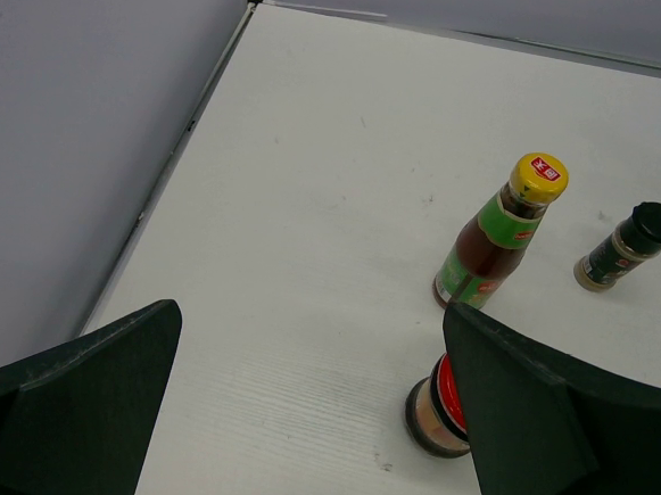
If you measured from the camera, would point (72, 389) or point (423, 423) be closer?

point (72, 389)

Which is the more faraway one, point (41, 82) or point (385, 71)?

point (385, 71)

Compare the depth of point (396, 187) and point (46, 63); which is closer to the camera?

point (46, 63)

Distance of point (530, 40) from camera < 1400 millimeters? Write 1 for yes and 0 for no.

1

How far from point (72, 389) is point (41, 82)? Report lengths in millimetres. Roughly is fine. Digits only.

359

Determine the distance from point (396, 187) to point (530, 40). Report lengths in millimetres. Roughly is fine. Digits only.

350

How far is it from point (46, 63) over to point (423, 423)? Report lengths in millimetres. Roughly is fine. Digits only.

405

